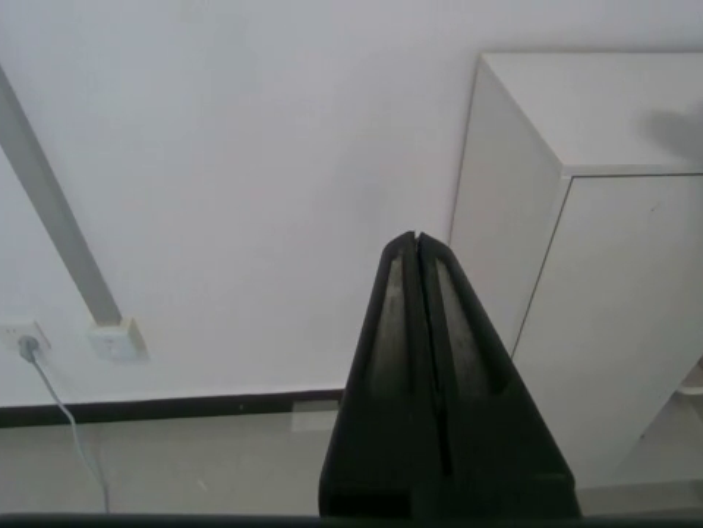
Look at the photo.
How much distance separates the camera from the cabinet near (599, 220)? 43.6cm.
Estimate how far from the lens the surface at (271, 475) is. 110.0cm.
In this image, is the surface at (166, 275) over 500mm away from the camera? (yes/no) Yes.
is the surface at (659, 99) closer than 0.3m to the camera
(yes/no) No.
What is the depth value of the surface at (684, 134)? 44.9cm.
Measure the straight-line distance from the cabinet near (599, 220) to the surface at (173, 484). 105.6cm.
